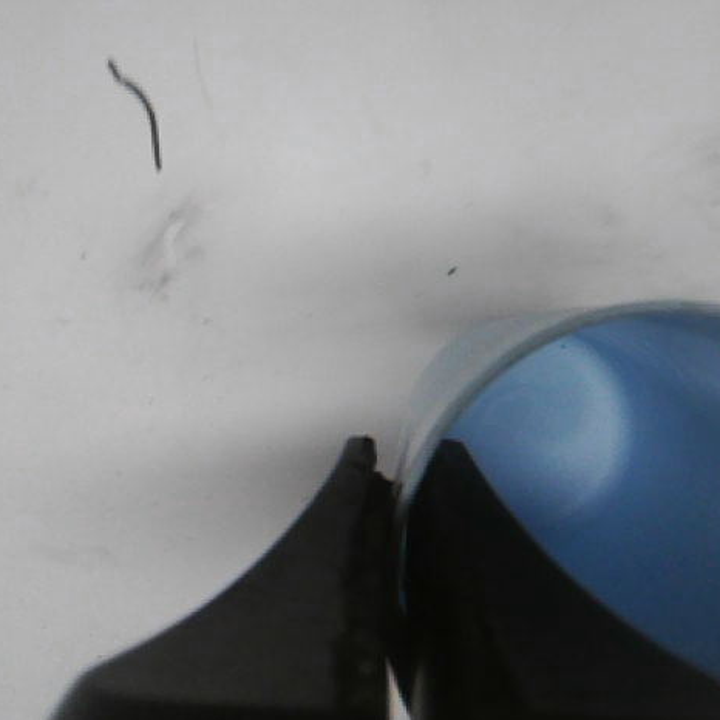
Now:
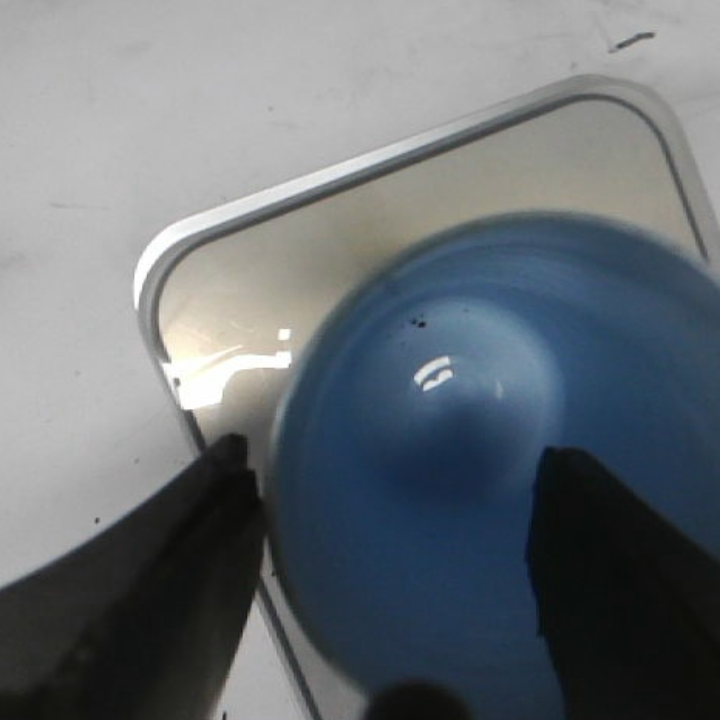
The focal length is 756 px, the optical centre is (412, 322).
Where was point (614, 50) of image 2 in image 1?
out of view
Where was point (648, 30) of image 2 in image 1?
out of view
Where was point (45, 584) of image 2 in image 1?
on the gripper
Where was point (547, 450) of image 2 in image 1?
on the gripper
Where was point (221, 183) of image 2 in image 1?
out of view
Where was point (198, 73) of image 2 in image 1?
out of view
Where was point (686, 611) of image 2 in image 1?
on the gripper
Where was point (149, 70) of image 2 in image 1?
out of view
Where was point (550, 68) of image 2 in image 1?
out of view
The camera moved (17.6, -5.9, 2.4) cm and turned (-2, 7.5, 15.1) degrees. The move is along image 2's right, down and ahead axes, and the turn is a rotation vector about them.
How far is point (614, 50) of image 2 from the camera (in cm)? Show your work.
Match in image 1: out of view, so can't triangulate
Estimated depth: about 22.9 cm
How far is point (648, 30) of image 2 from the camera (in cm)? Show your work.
Match in image 1: out of view, so can't triangulate
Estimated depth: about 23.0 cm
